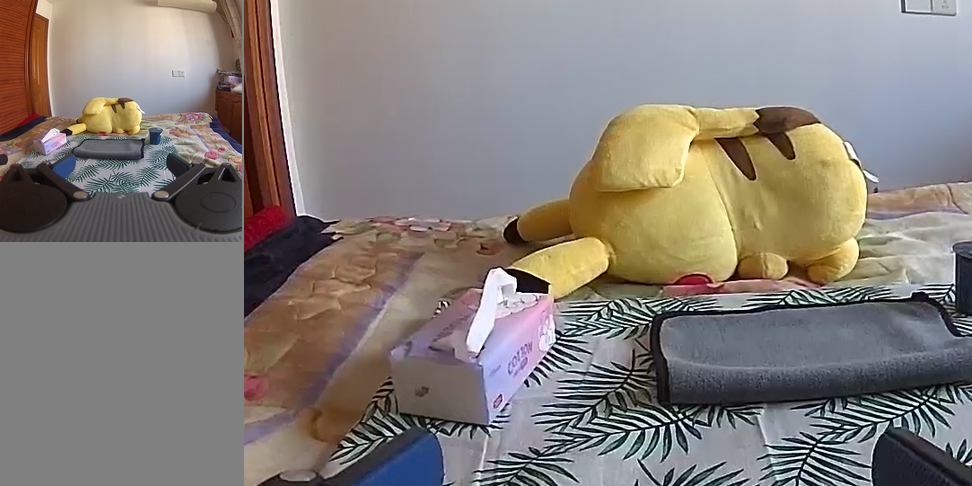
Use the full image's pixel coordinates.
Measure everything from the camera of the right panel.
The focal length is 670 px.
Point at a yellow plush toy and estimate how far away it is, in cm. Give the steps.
Position in the image: (711, 206)
Edges: (569, 195), (867, 195)
Span in pixels = 867 - 569 = 298 px
Real span ≈ 36.7 cm
Depth = focal length × real span / span in pixels = 670 × 36.7 / 298 = 82.5 cm
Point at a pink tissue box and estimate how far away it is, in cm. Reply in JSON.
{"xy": [477, 354], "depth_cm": 47.2}
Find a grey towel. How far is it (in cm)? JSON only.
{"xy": [814, 354], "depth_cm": 54.3}
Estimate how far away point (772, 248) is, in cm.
80.9
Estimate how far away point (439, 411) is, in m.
0.485
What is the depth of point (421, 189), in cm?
179.8
